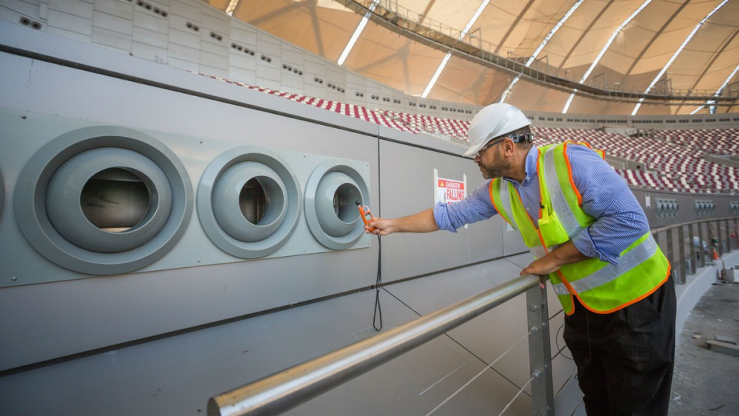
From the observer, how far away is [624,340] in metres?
1.03

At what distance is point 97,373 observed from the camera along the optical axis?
79 centimetres

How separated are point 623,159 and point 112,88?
1432 centimetres

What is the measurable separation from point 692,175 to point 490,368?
16549 mm

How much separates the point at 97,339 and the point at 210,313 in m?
0.31

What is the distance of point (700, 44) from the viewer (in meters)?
18.5

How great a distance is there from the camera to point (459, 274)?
6.97 feet

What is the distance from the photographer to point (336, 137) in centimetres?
147

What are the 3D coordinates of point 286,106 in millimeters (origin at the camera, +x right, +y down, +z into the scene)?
(-390, -475, 1277)

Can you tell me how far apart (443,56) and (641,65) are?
1573 cm

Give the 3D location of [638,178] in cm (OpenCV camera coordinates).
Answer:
(934, -104, 948)

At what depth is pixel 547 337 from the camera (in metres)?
1.05

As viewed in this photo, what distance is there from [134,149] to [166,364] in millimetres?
708

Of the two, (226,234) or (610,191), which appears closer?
(610,191)

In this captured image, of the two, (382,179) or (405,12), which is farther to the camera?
(405,12)

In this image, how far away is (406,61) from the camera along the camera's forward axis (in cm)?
1523

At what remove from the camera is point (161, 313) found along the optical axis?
0.94 meters

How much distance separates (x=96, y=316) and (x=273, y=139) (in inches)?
33.6

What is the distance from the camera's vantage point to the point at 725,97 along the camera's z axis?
20172 mm

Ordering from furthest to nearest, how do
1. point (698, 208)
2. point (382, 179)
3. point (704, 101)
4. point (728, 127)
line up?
1. point (704, 101)
2. point (728, 127)
3. point (698, 208)
4. point (382, 179)

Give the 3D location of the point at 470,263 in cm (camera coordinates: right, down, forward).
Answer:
(87, 48, 236)

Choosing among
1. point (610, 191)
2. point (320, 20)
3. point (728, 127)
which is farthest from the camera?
point (728, 127)
